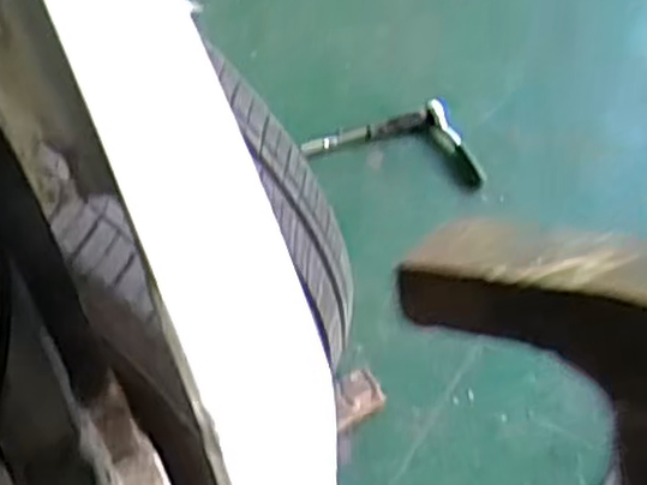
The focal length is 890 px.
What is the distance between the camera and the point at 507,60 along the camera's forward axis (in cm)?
131.4

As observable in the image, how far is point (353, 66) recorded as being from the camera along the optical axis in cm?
131.7

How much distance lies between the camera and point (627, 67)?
130.4 centimetres

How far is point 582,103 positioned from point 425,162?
0.27 meters

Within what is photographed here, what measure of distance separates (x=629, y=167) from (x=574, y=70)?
16.9cm

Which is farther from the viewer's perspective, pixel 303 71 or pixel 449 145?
pixel 303 71

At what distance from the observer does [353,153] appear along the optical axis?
4.035 ft

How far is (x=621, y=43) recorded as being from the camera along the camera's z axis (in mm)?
1316

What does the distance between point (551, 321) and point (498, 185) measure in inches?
44.77

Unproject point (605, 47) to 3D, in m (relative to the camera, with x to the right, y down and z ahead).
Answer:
(0.416, -0.288, 1.313)

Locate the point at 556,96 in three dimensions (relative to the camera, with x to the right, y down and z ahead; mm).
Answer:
(342, -214, 1306)

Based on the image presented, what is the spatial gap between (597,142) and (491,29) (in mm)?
226

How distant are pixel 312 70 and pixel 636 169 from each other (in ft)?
1.61

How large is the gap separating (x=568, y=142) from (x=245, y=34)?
515mm

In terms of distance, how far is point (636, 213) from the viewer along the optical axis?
1206 mm

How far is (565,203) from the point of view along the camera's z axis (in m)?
1.23

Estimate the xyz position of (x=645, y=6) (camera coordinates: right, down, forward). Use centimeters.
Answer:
(48.2, -35.4, 133.5)

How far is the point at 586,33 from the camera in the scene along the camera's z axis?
1323 mm

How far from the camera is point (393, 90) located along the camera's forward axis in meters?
1.31
